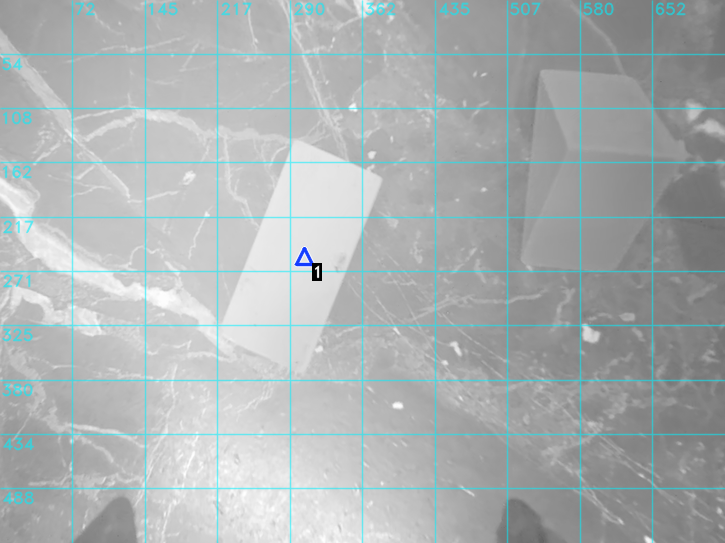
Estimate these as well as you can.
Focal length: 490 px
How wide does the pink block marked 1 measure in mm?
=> about 29 mm
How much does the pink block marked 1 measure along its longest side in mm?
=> about 60 mm
